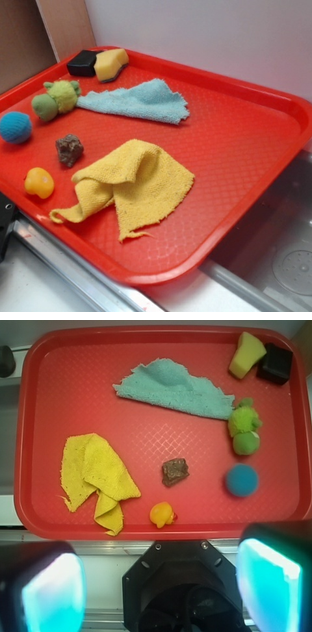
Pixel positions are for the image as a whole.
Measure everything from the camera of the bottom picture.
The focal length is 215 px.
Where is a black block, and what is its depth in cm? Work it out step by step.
Position in the image: (275, 365)
Endpoints: (270, 381), (282, 348)
Apparent span = √((282 − 270)² + (381 − 348)²) = 35 px
True span ≈ 5.0 cm
Depth = focal length × true span ÷ apparent span = 215 × 5.0 ÷ 35 = 30.7 cm
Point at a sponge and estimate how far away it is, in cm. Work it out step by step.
Position in the image: (246, 354)
Endpoints: (228, 370), (258, 339)
Apparent span = √((258 − 228)² + (370 − 339)²) = 43 px
True span ≈ 6.2 cm
Depth = focal length × true span ÷ apparent span = 215 × 6.2 ÷ 43 = 31.0 cm
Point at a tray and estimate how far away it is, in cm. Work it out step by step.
Position in the image: (160, 528)
Endpoints: (17, 434), (310, 431)
Apparent span = √((310 − 17)² + (434 − 431)²) = 293 px
True span ≈ 40.8 cm
Depth = focal length × true span ÷ apparent span = 215 × 40.8 ÷ 293 = 29.9 cm
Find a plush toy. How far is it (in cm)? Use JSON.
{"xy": [245, 429], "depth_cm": 27.0}
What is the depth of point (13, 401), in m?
0.305
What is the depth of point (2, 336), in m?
0.298
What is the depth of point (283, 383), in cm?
30.2
